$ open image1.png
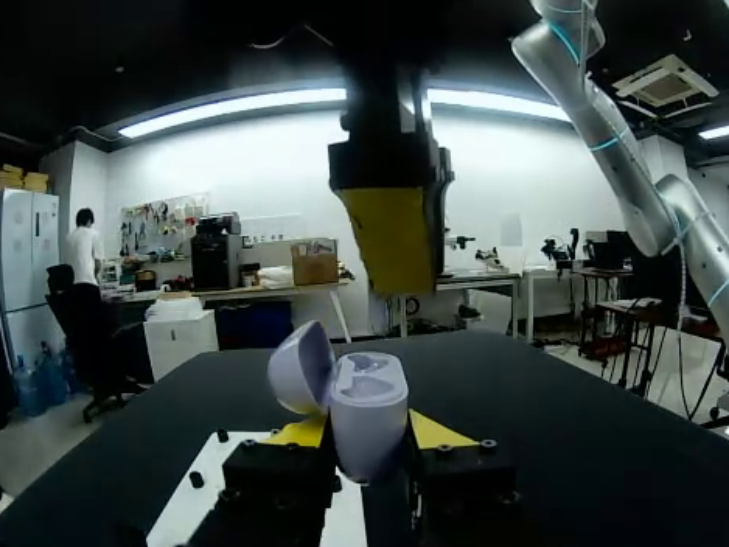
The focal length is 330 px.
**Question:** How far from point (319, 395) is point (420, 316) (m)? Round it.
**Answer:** 3.1 m

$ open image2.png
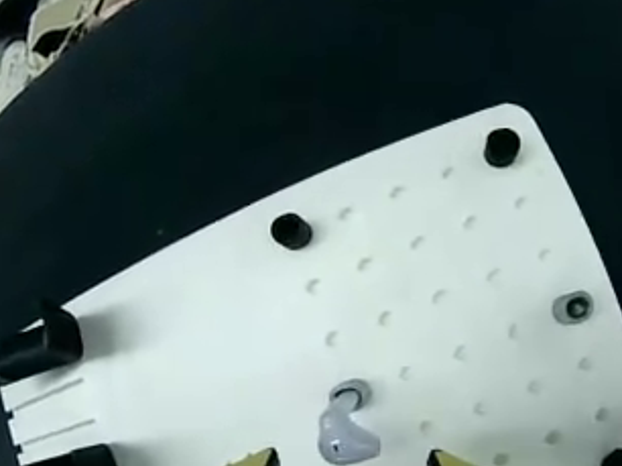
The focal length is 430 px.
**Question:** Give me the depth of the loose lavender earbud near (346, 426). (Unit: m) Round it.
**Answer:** 0.1 m

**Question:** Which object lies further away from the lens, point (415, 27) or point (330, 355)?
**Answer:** Point (415, 27)

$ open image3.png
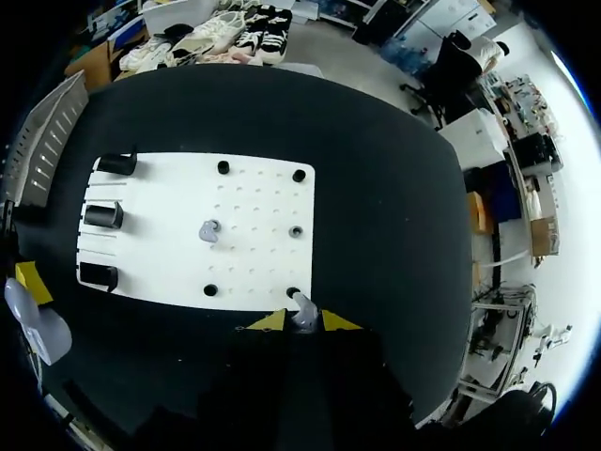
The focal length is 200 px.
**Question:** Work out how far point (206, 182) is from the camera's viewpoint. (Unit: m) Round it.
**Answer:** 0.2 m

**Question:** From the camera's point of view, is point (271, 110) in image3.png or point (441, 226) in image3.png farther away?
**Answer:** Point (441, 226) in image3.png

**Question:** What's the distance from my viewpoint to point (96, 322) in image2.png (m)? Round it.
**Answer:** 0.2 m

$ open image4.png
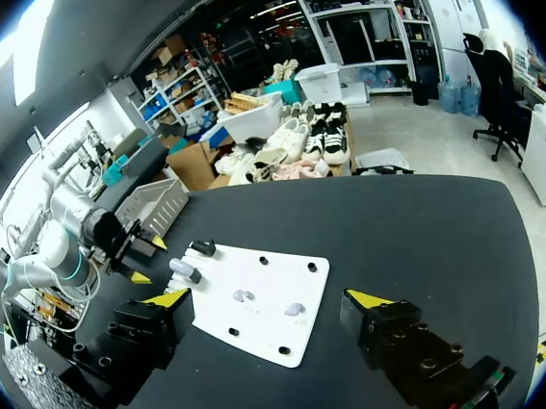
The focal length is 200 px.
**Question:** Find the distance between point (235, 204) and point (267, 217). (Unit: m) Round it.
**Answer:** 0.1 m

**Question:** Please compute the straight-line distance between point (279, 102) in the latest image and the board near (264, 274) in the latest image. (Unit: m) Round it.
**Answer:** 1.2 m

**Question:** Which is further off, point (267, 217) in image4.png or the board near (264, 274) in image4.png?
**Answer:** Point (267, 217) in image4.png

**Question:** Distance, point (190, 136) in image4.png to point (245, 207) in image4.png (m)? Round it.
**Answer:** 3.5 m

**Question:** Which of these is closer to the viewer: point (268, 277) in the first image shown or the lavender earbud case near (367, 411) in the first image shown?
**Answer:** The lavender earbud case near (367, 411) in the first image shown

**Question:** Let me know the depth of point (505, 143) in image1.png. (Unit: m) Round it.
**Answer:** 3.2 m

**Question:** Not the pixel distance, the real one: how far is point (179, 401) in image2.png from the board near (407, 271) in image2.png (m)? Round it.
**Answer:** 0.1 m

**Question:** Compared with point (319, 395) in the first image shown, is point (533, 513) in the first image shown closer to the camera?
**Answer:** No

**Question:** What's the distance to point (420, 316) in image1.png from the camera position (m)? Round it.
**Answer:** 3.1 m

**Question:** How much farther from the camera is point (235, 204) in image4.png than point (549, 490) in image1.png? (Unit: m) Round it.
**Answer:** 0.3 m

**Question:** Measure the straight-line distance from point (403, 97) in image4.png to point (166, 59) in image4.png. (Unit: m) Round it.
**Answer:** 4.0 m

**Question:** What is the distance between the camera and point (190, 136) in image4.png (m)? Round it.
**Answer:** 3.4 m

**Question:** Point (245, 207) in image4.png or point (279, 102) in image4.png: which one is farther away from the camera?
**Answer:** Point (279, 102) in image4.png

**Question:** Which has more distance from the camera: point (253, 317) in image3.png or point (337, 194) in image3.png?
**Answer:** Point (337, 194) in image3.png

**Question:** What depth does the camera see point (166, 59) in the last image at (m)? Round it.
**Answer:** 2.6 m

